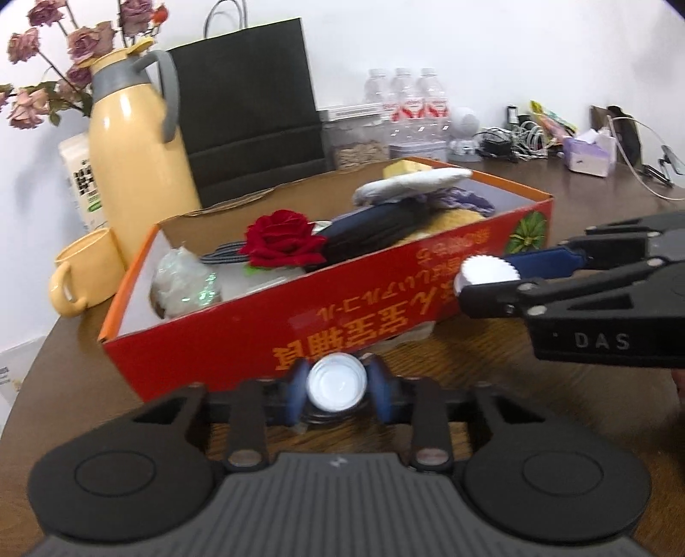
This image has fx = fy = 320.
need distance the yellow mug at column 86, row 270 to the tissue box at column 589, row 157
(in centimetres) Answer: Approx. 93.5 cm
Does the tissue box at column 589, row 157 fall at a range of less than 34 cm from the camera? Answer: Nope
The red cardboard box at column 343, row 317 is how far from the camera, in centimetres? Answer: Approx. 17.6 cm
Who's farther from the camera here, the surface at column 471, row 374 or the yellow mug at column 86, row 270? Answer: The yellow mug at column 86, row 270
